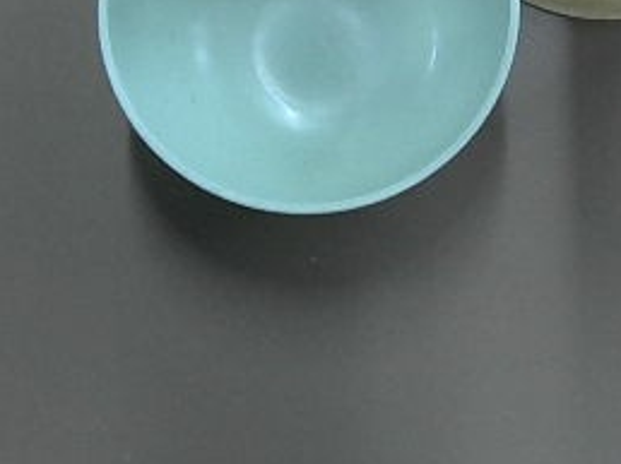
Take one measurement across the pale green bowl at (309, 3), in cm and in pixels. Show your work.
True span: about 13.5 cm
Opposite edges: (99, 10), (518, 10)
Apparent span = 518 - 99 = 419 px
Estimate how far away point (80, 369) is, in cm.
39.4
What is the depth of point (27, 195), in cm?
40.4
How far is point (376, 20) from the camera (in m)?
0.408
